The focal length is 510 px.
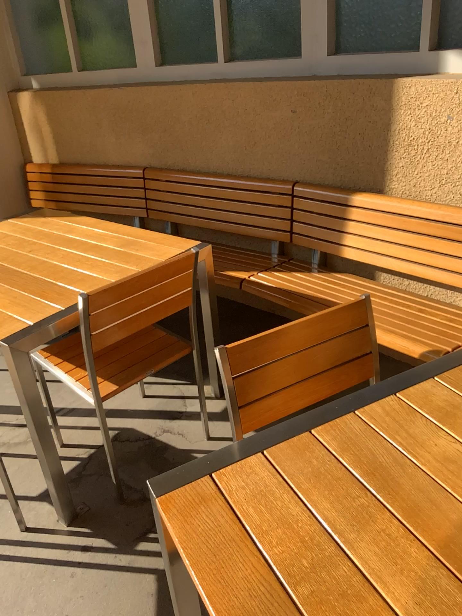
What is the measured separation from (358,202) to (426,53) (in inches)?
24.8

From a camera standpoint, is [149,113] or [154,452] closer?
[154,452]

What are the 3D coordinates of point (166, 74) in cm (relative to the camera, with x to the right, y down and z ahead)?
(-37, -130, 288)

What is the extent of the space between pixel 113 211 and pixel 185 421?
167cm

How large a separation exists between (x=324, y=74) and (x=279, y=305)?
1.07 meters

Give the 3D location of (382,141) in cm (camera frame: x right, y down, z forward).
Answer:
(64, -70, 219)

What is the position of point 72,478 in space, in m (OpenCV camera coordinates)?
(-0.61, 0.66, 1.98)

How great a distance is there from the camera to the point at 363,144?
2.26 m

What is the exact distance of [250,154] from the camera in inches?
107

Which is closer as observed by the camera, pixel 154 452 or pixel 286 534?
pixel 286 534

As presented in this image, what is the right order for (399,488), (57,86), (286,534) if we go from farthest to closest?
(57,86) > (399,488) > (286,534)

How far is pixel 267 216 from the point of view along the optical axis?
8.85ft

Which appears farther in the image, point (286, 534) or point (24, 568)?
point (24, 568)

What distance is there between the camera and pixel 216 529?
85cm

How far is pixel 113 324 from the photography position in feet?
5.26

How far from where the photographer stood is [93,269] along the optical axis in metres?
1.92

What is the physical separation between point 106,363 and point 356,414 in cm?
107

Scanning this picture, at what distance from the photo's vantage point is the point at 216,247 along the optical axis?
2891 millimetres

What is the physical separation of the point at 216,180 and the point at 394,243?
1097 millimetres

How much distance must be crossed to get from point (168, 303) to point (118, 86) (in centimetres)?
191

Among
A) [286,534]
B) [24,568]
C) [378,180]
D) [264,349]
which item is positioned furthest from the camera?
[378,180]

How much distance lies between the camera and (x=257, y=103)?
101 inches

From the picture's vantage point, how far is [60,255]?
206cm
